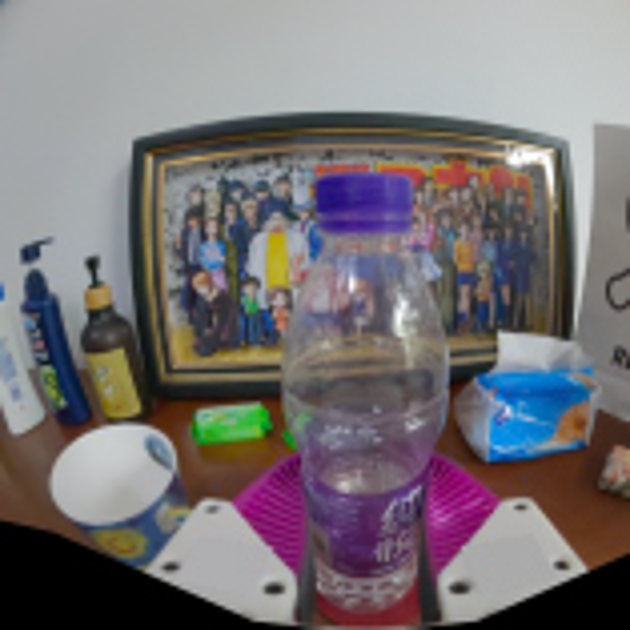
Is the spot at pixel (142, 134) nearer than 8.6 inches to the camera or not?
=> No.
What distance separates the spot at pixel (186, 399) from the camera? In inches, please.
=> 17.4 inches.
I need to know: is the spot at pixel (138, 359) nearer the camera than the spot at pixel (82, 327) is?
=> Yes.
What depth does the camera see the spot at pixel (427, 198) at? In inches, please.
=> 15.9 inches.
Distance, the spot at pixel (142, 134) to the spot at pixel (427, 198)? In inches, please.
=> 16.5 inches.
Find the distance between the spot at pixel (230, 363) and the camera. In inches, please.
=> 17.2 inches.
depth from camera for the spot at pixel (146, 347)
In inches, please.
=> 16.4 inches.
Distance of the spot at pixel (138, 359) relative to the spot at pixel (230, 363)? In inches, please.
=> 4.8 inches.
